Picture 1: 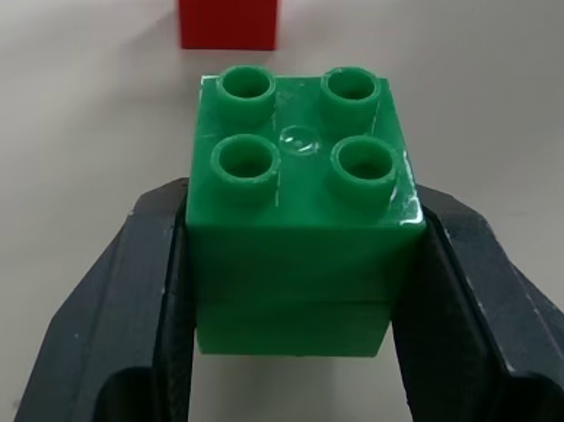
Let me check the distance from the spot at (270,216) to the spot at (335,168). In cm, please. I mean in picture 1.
1.1
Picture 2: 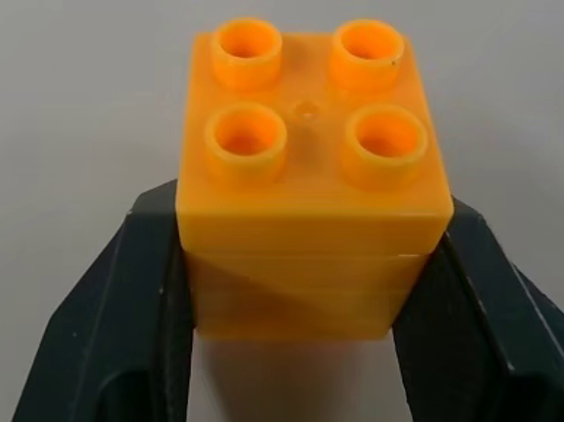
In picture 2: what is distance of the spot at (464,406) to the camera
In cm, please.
6.8
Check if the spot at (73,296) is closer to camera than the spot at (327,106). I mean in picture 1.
yep
